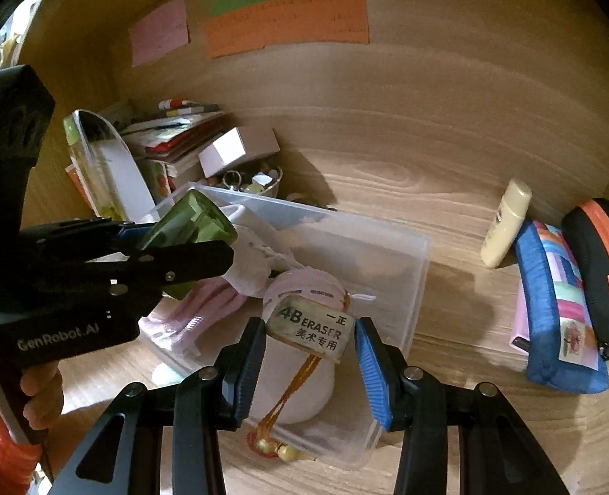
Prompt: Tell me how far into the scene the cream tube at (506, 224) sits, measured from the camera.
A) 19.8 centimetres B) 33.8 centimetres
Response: A) 19.8 centimetres

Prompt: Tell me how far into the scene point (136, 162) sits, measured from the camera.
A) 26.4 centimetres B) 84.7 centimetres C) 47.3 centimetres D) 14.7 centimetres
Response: A) 26.4 centimetres

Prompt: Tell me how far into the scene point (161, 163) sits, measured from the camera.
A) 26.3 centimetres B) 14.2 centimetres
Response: A) 26.3 centimetres

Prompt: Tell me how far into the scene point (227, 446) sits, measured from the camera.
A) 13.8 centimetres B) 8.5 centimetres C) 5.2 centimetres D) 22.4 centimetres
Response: A) 13.8 centimetres

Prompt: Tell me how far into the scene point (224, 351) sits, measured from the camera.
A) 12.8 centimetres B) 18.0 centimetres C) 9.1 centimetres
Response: C) 9.1 centimetres

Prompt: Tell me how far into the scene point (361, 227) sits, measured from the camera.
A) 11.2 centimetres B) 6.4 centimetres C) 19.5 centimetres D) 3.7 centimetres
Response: C) 19.5 centimetres

